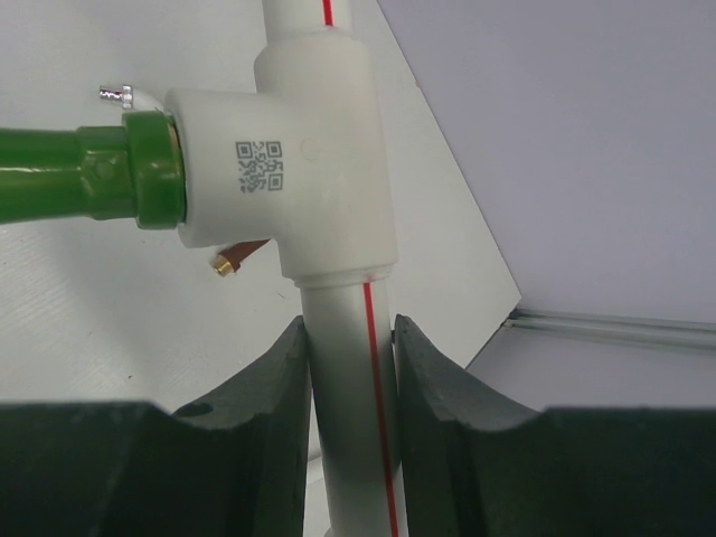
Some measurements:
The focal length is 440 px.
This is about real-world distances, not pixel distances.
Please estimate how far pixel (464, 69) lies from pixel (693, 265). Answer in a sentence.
A straight line from pixel (464, 69) to pixel (693, 265) would be 38 centimeters long.
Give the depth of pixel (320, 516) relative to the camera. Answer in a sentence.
In this image, the depth of pixel (320, 516) is roughly 54 centimeters.
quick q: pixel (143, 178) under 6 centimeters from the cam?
no
